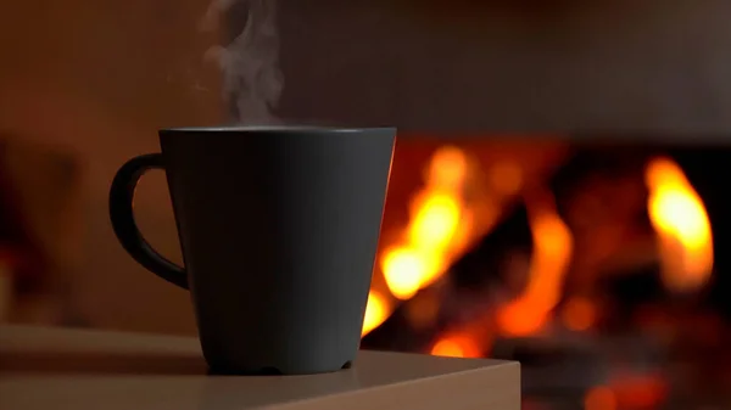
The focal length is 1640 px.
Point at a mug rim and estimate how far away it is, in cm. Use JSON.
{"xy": [274, 128], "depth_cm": 64.4}
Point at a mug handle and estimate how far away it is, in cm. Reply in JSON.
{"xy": [129, 223], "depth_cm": 67.3}
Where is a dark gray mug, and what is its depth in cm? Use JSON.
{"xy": [268, 239], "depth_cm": 62.3}
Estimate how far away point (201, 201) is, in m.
0.627
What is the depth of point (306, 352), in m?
0.631
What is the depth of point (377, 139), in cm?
63.3
